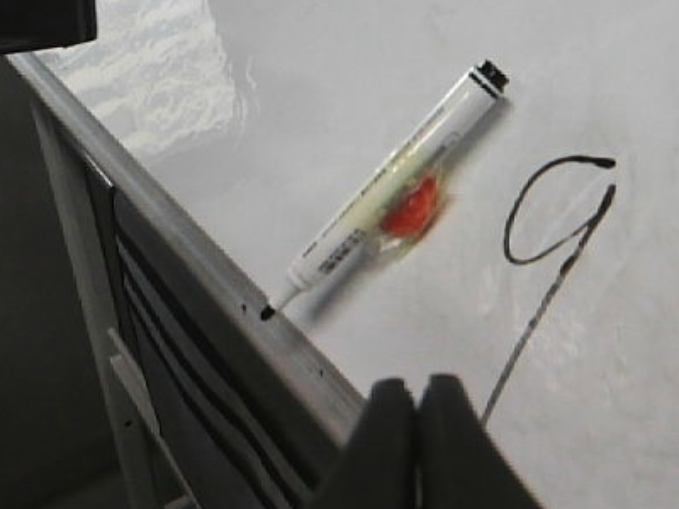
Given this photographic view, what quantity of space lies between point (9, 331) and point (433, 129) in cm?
100.3

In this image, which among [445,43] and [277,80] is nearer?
[445,43]

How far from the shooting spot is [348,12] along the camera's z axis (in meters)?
0.408

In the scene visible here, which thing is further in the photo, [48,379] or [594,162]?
[48,379]

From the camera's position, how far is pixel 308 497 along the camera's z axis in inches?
19.10

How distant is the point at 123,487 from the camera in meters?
1.407

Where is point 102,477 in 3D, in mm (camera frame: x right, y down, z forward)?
(-371, 351, 1384)

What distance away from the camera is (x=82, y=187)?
91.0 cm

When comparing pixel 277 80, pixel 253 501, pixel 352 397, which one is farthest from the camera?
pixel 253 501

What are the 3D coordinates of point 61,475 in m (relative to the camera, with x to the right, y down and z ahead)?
(-0.424, 0.340, 1.358)

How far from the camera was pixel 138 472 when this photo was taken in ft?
4.091

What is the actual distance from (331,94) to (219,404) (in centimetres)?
27.6

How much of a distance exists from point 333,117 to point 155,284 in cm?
28.0

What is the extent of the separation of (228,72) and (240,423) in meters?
0.231

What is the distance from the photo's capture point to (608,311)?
26.4 centimetres

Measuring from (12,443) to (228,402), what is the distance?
0.843 metres

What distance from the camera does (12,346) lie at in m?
1.199

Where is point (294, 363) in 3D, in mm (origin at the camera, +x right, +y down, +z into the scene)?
(-18, 46, 354)

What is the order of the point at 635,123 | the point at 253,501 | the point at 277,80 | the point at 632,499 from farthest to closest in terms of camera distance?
the point at 253,501, the point at 277,80, the point at 635,123, the point at 632,499

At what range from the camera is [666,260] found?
25.6 centimetres

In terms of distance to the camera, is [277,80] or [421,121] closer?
[421,121]

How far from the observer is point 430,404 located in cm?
10.1

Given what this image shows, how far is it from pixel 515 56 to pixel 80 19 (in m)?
0.161
